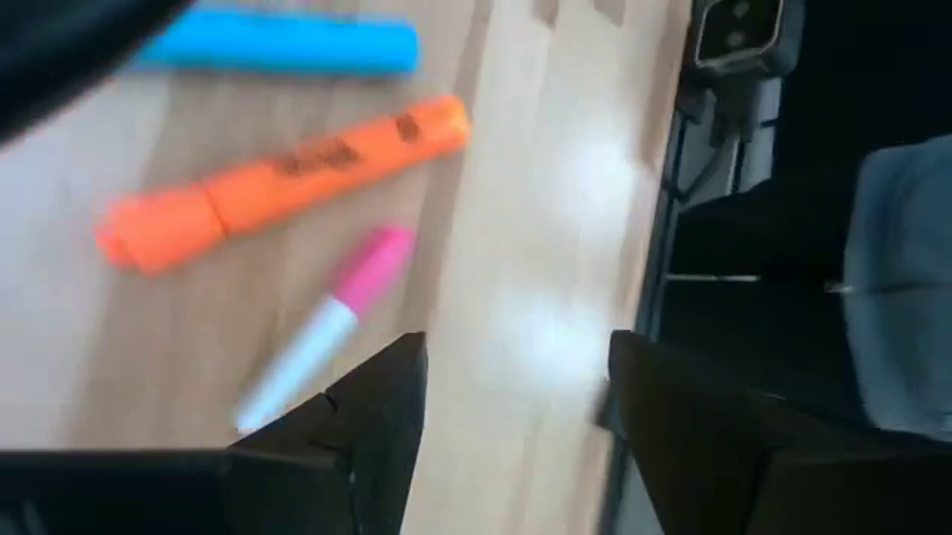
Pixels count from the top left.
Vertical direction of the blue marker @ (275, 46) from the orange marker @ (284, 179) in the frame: up
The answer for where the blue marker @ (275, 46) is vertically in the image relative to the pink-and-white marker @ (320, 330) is up.
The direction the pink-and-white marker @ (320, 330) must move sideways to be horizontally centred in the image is right.
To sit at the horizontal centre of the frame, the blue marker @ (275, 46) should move right.
